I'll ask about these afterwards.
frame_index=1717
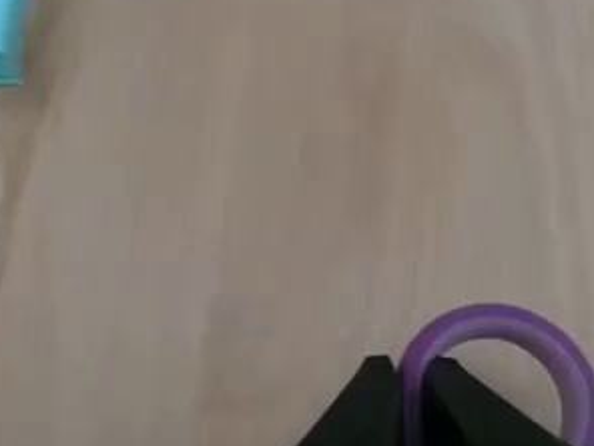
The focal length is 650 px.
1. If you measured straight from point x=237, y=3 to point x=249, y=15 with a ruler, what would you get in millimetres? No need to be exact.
5mm
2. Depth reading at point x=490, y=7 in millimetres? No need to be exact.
166mm
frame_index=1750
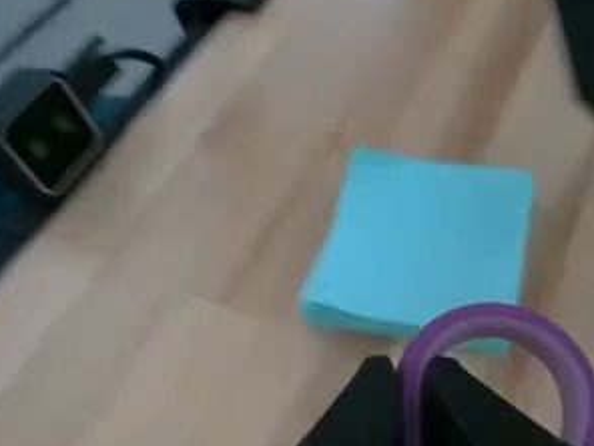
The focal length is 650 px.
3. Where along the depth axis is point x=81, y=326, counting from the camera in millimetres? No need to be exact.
278mm
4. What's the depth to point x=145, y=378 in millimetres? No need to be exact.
253mm
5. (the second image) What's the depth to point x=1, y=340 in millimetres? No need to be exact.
283mm
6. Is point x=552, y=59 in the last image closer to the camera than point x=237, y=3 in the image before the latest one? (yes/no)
No
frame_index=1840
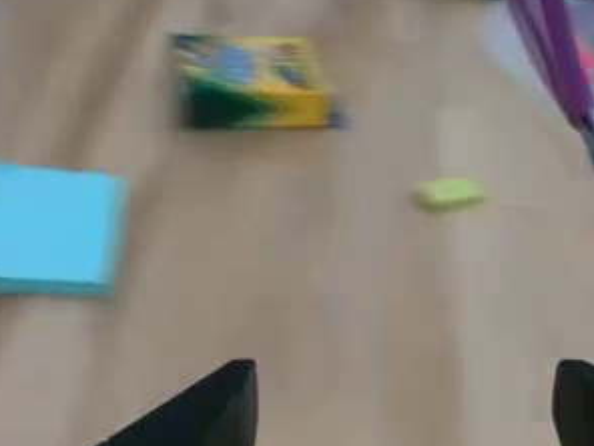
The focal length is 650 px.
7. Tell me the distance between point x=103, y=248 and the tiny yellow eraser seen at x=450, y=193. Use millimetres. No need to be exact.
229mm
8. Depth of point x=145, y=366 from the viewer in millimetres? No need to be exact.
320mm
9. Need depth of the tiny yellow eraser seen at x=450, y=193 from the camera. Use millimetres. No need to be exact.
444mm
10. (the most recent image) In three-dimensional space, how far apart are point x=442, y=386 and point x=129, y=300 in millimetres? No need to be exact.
172mm
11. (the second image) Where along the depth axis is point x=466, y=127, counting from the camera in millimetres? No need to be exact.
300mm
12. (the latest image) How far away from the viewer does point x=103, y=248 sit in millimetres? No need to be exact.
351mm
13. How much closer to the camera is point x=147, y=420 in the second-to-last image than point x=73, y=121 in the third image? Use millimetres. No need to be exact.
192mm
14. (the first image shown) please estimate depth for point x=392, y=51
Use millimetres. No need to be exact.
162mm
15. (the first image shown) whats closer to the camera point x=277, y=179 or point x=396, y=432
Point x=396, y=432
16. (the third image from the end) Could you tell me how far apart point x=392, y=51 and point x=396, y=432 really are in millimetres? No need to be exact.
109mm
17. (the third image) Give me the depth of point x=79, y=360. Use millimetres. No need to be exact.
318mm
